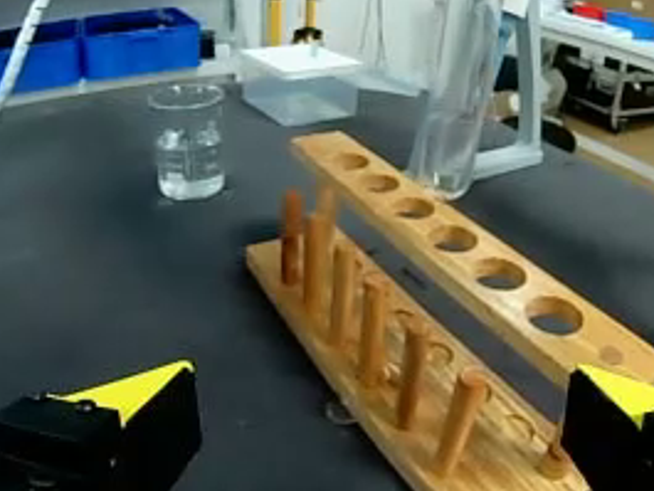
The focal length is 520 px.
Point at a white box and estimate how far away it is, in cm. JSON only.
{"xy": [302, 77], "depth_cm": 55.7}
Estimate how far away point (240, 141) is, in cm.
53.1
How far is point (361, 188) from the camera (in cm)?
26.0
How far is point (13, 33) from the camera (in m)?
1.61
